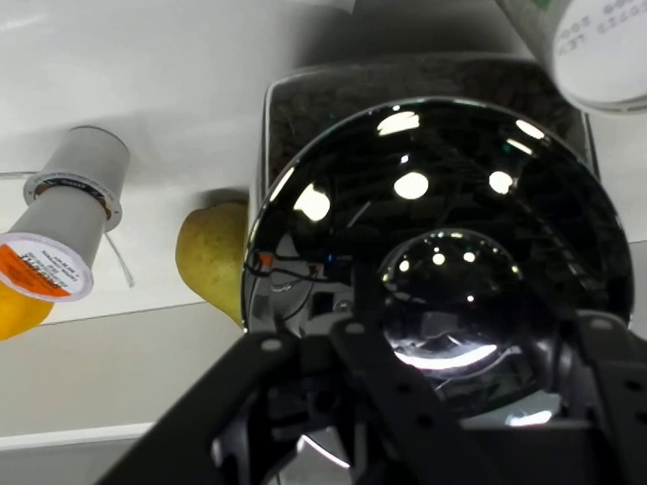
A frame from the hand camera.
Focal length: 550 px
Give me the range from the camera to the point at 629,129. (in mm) About 319 millimeters from the camera.
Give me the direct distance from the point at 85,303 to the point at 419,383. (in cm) 42.4 centimeters or so.
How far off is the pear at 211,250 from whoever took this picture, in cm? Roughly 33.5 centimeters from the viewpoint.
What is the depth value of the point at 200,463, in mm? Roughly 87 millimeters.
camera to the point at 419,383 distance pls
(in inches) Close to 3.8 inches.
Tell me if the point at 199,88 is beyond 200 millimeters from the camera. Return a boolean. True
